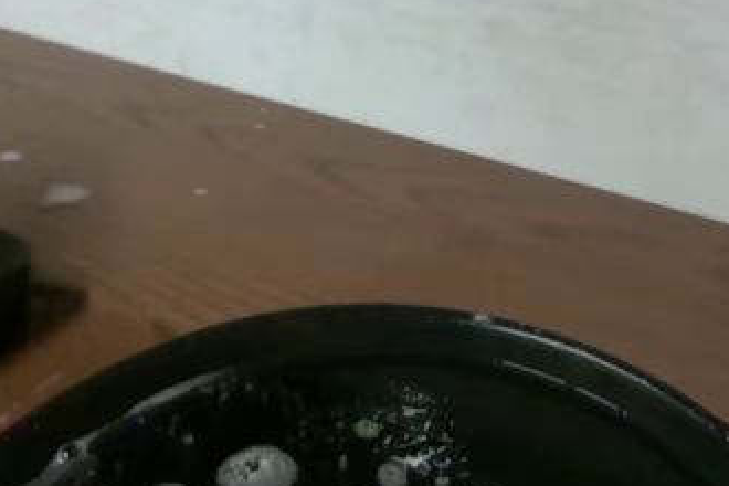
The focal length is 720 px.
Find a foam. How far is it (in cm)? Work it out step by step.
Position in the image: (257, 473)
Endpoints: (217, 471), (297, 471)
Span in pixels = 297 − 217 = 80 px
Physical span ≈ 3.3 cm
Depth = focal length × physical span ÷ span in pixels = 720 × 3.3 ÷ 80 = 29.7 cm
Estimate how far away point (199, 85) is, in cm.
71.0
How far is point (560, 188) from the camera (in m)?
0.61
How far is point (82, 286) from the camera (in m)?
0.41
